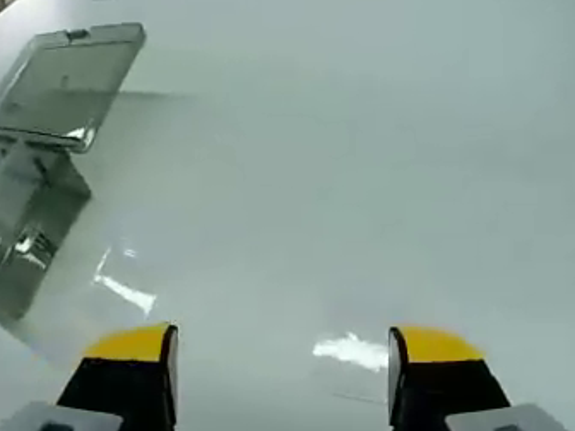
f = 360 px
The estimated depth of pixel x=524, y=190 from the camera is 21.2 cm.
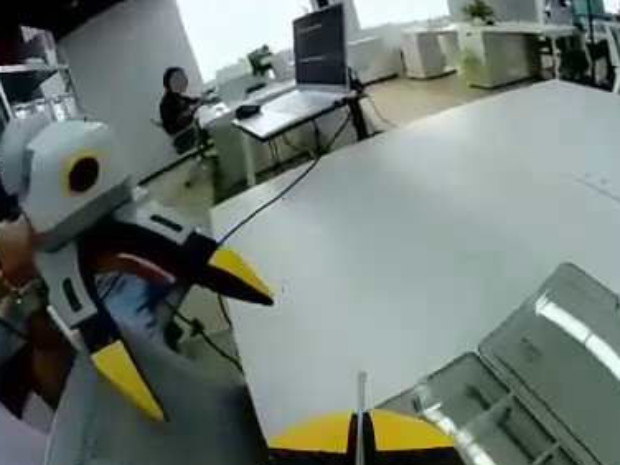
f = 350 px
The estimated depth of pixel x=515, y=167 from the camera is 53.6 cm.
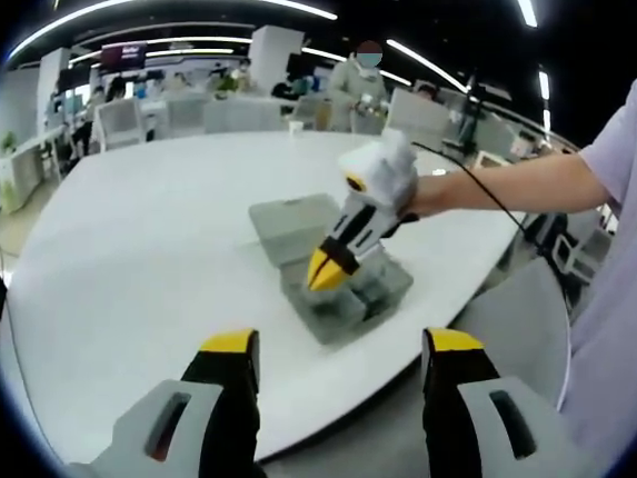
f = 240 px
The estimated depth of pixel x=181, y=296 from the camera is 29.4 cm.
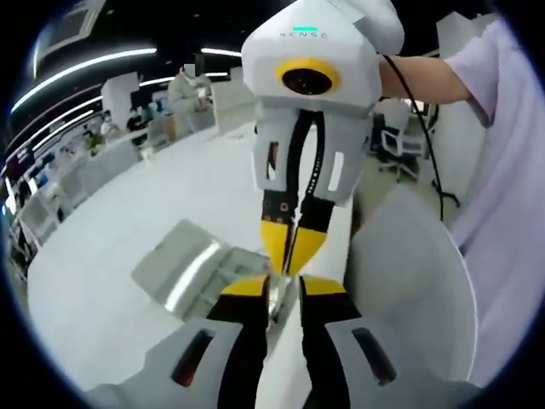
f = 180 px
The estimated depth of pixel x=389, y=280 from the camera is 22.1 cm.
